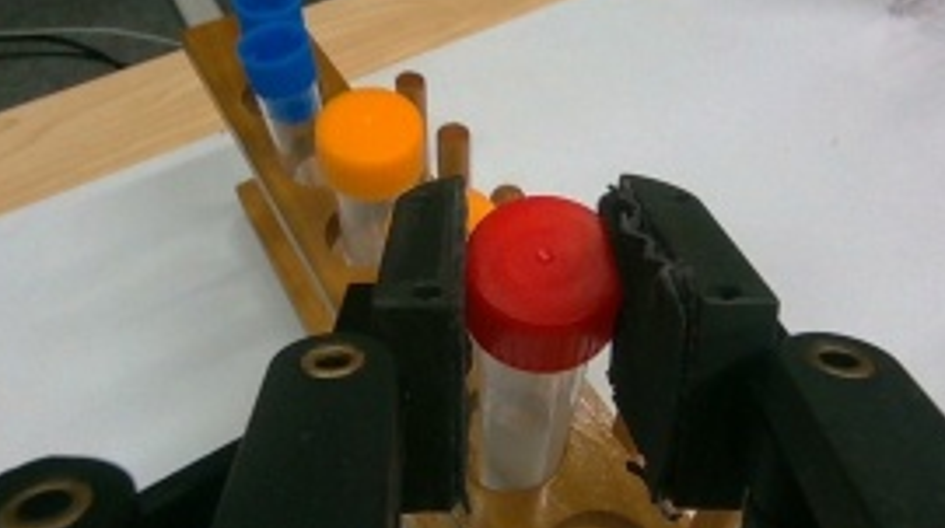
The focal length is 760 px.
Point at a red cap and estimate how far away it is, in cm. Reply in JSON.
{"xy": [544, 274], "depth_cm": 9.0}
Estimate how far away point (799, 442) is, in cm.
6.5
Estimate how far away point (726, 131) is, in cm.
32.6
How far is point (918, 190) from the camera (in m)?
0.30
